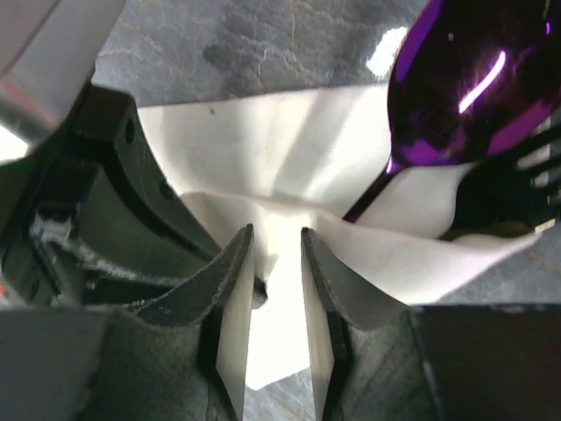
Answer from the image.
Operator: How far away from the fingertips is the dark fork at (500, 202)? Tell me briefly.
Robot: Distance is 7.7 cm.
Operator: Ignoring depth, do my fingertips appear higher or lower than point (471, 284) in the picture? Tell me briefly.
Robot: In the picture, the fingertips appear higher than point (471, 284).
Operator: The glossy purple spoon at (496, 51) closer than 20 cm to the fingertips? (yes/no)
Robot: Yes.
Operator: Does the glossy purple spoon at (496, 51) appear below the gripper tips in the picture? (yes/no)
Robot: No.
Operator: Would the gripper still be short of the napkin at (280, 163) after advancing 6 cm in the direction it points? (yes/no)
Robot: No.
